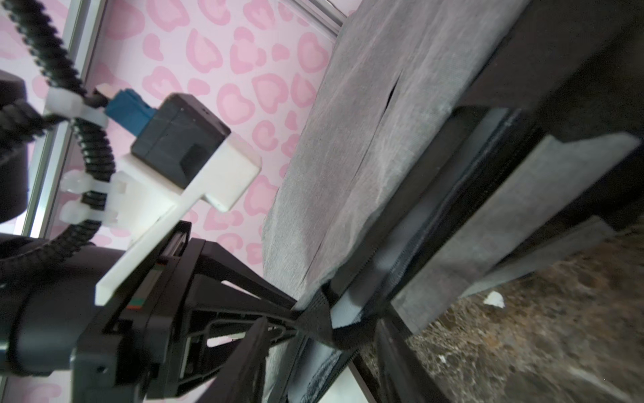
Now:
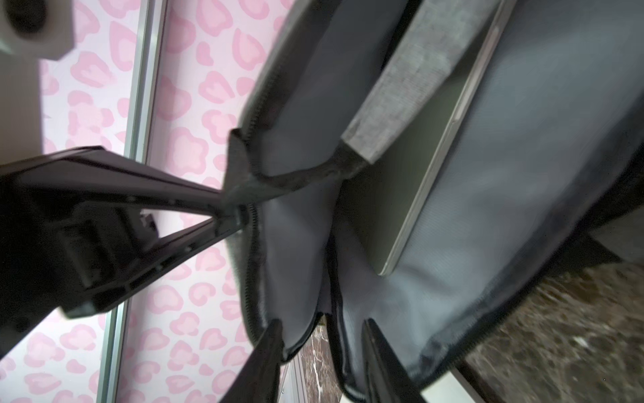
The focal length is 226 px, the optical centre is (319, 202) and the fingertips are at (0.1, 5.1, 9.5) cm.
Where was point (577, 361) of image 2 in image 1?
[438, 374]
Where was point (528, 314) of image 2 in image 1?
[415, 336]
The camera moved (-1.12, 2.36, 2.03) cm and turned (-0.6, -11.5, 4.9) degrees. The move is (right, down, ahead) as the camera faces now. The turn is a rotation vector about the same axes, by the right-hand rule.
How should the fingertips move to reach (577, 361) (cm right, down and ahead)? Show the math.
In image 1: (438, 374)
Lens distortion: small
Without the rotation = (438, 374) rotated by (0.6, 11.5, -4.9) degrees = (520, 381)
Parallax in x = 520 - 577 = -57 px
Pixels from centre = 520 - 319 = 201 px
Depth = (focal length * move right - pixels from centre * move ahead) / parallax = (226 * (-1.12) - 201 * 2.03) / (-57) = (-253.12 - 408.03) / (-57) = -661.15 / (-57) = 11.6 cm
Right of the camera: about 13.3 cm
Down from the camera: about 7.7 cm
From the fingertips = (right, down, depth) - fingertips = (13.3, 7.7, 11.6) - (0.1, 5.1, 9.5) = (13.2, 2.6, 2.1) cm
Between the fingers? no
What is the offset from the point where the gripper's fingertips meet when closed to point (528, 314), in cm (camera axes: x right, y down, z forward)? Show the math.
In image 1: (415, 336)
Lens distortion: small
Without the rotation = (415, 336) rotated by (0.6, 11.5, -4.9) degrees = (487, 337)
Parallax in x = 487 - 528 = -41 px
Pixels from centre = 487 - 319 = 168 px
Depth = (focal length * move right - pixels from centre * move ahead) / parallax = (226 * (-1.12) - 168 * 2.03) / (-41) = (-253.12 - 341.04) / (-41) = -594.16 / (-41) = 14.5 cm
Right of the camera: about 13.5 cm
Down from the camera: about 6.8 cm
From the fingertips = (right, down, depth) - fingertips = (13.5, 6.8, 14.5) - (0.1, 5.1, 9.5) = (13.4, 1.7, 5.0) cm
Between the fingers? no
